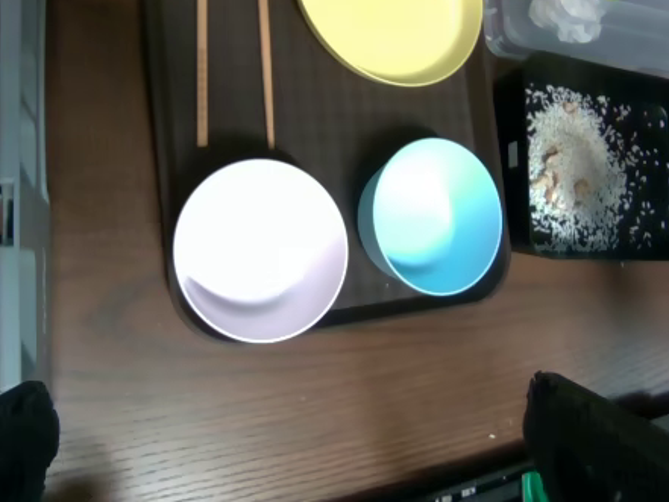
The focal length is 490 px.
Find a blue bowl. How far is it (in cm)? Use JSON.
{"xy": [428, 216], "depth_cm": 41.3}
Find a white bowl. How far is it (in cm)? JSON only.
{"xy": [260, 252], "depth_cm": 36.3}
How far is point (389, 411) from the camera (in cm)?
40.1
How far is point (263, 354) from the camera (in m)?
0.367
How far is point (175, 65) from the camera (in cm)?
35.7
